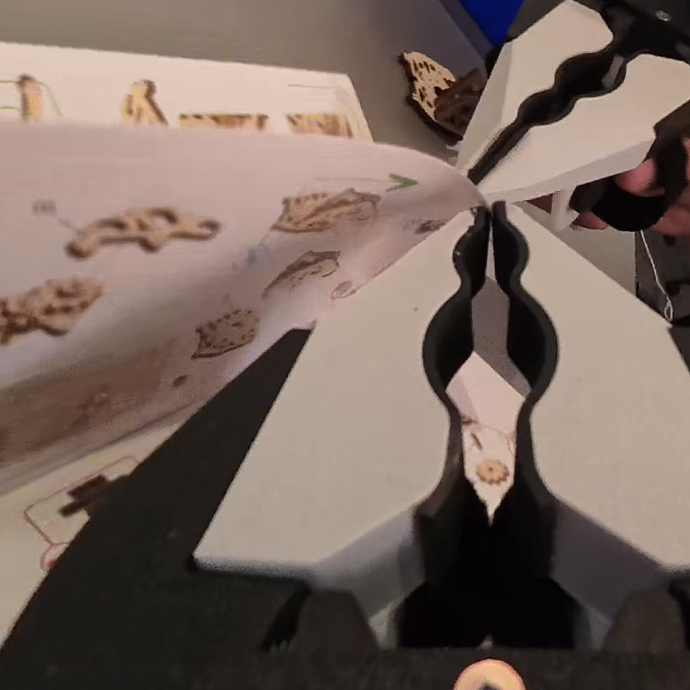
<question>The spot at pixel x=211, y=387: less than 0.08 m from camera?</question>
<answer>no</answer>
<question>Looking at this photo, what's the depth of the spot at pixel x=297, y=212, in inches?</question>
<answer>5.1 in</answer>
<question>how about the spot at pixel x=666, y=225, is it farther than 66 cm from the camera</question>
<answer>no</answer>
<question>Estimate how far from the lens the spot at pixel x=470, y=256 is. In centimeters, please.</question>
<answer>11.6 cm</answer>
